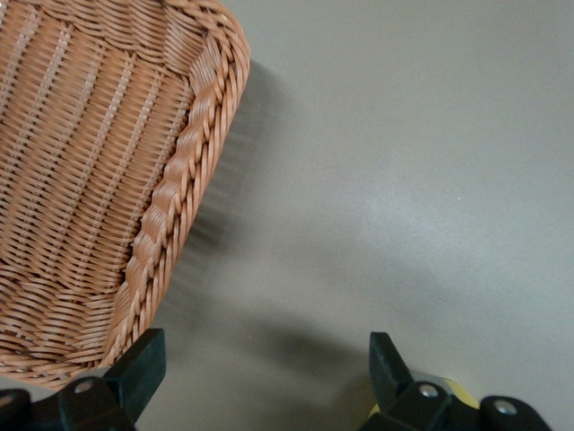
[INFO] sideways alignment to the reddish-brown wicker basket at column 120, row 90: Left by 10.7 cm.
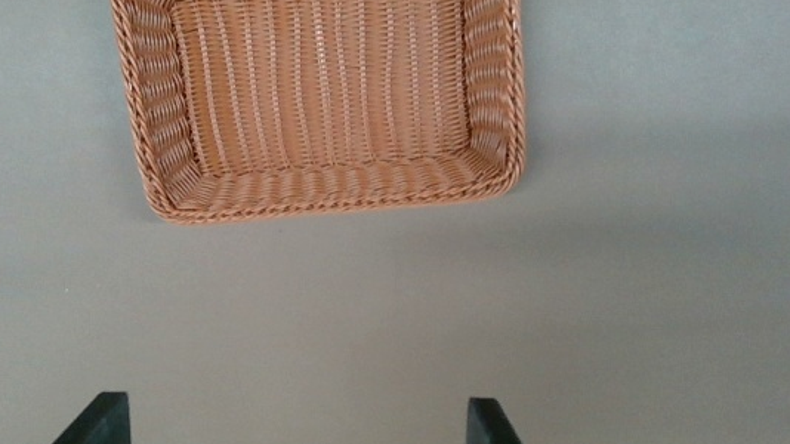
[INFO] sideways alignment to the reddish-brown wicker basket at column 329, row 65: Right by 0.3 cm.
